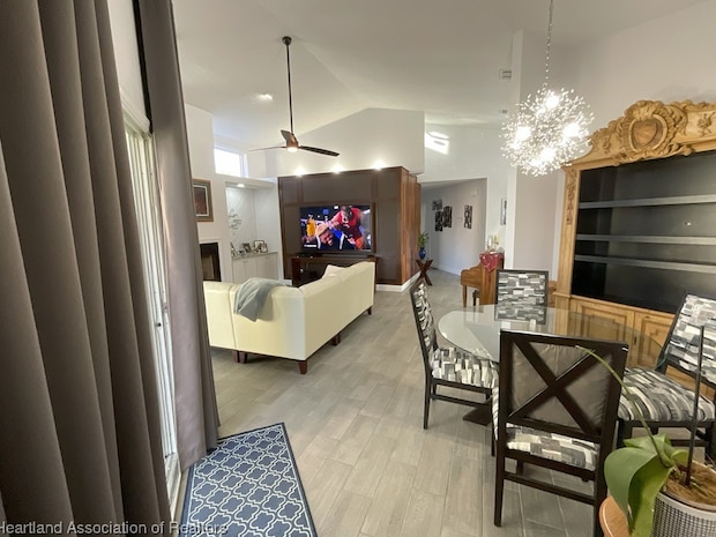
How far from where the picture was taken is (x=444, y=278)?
26.7ft

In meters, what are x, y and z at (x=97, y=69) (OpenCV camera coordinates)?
(-0.60, -0.46, 0.73)

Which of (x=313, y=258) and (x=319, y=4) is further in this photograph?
(x=313, y=258)

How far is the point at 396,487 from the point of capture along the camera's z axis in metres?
1.74

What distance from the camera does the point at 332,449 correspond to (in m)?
2.04

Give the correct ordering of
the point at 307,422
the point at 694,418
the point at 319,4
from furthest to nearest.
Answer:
the point at 319,4
the point at 307,422
the point at 694,418

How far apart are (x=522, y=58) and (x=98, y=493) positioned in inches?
156

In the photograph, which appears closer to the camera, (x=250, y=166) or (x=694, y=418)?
(x=694, y=418)

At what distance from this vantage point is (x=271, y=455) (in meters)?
2.00

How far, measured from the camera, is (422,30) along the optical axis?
3.07 meters

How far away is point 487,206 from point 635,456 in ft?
23.1

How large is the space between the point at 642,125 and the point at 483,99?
2683mm

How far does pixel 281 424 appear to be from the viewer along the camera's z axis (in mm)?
2310

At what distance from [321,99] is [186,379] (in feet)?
16.6

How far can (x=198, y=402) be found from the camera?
186 centimetres

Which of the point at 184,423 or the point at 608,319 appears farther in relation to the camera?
the point at 608,319

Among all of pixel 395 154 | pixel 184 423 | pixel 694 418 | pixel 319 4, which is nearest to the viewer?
pixel 694 418

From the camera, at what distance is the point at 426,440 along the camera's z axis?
211 cm

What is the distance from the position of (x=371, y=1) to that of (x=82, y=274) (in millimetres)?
3216

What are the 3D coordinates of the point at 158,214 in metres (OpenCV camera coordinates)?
(-1.15, -0.32, 1.85)

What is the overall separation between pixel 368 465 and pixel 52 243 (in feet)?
6.22

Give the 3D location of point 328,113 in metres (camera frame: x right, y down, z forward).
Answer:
(-0.57, -3.00, 6.15)

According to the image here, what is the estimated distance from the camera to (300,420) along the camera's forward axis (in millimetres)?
2348
